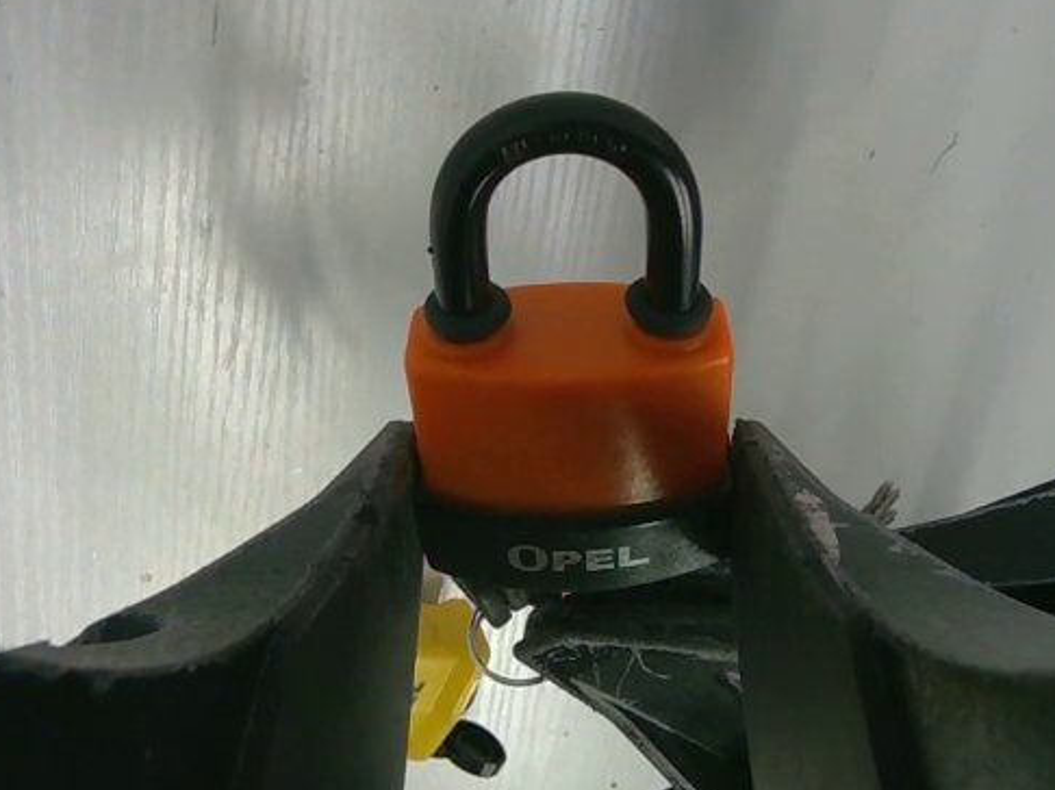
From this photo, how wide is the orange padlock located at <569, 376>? Around 4.0 centimetres
